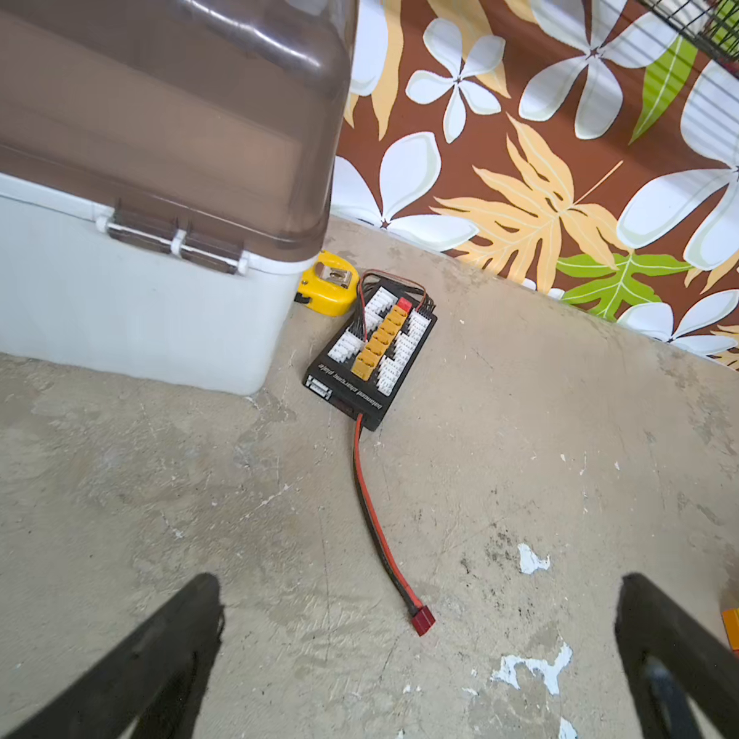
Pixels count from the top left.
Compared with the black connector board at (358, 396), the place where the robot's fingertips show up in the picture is lower.
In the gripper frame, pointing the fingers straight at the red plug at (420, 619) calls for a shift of 0.2 cm right and 15.7 cm down.
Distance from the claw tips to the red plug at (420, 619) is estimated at 18.7 cm.
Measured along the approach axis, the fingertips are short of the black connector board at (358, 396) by 21.5 cm.
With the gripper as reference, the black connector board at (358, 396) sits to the left.
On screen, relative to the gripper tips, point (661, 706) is lower.
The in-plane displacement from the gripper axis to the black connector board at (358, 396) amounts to 4.4 cm left and 7.5 cm down.
